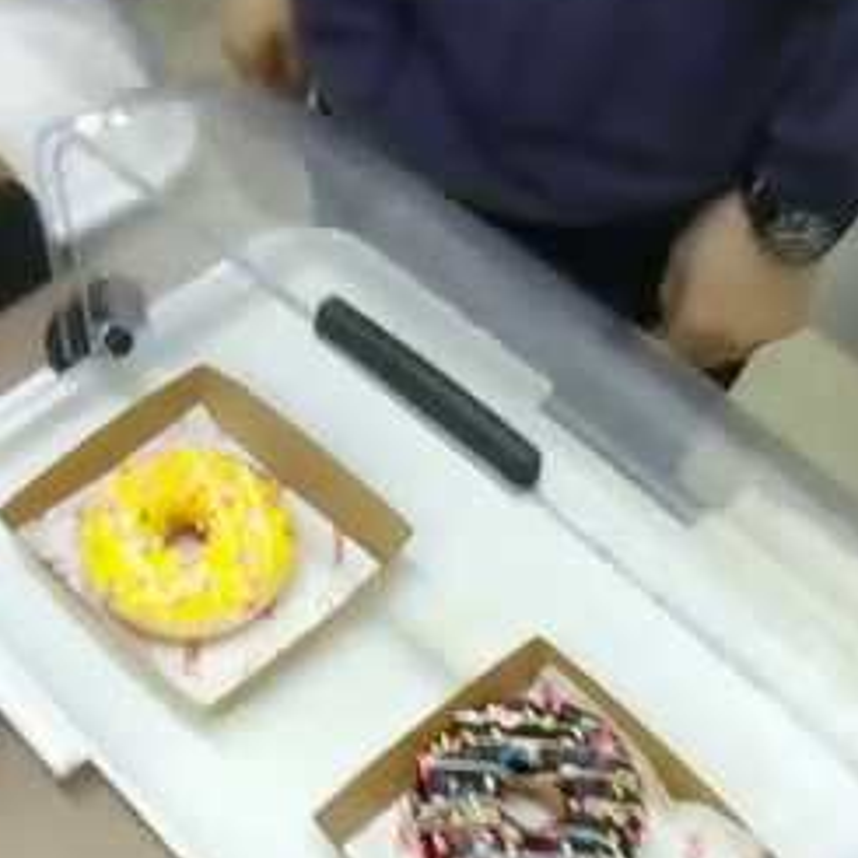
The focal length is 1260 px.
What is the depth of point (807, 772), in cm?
51.7
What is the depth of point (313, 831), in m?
0.510
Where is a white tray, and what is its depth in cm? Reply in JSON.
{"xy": [232, 782], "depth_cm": 52.0}
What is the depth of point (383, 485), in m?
0.602
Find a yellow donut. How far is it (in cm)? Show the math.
Location: (187, 530)
Edge pixels: (82, 544), (292, 544)
Apparent span = 292 - 82 = 210 px
Real span ≈ 9.2 cm
Distance from the camera = focal length * real span / apparent span = 1260 * 9.2 / 210 = 55.2 cm
